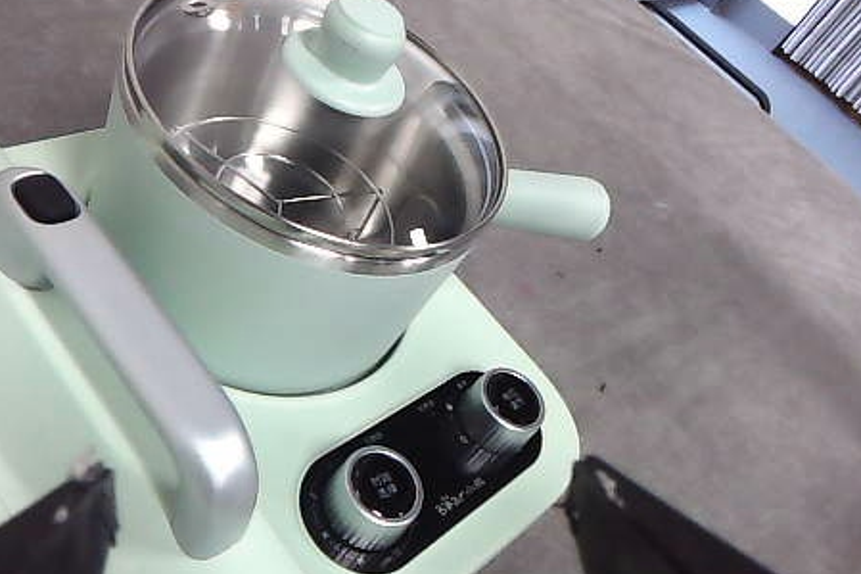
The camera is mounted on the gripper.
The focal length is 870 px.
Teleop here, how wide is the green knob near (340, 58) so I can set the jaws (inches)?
around 1.6 in
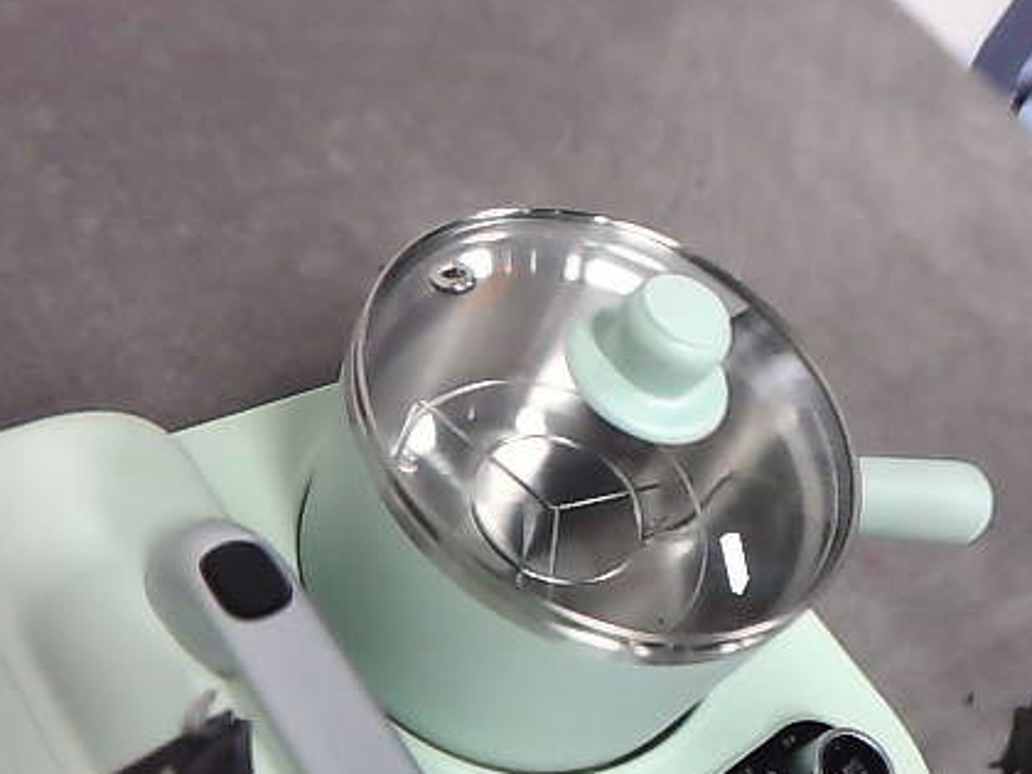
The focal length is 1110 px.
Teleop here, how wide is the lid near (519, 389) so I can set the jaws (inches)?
around 6.0 in
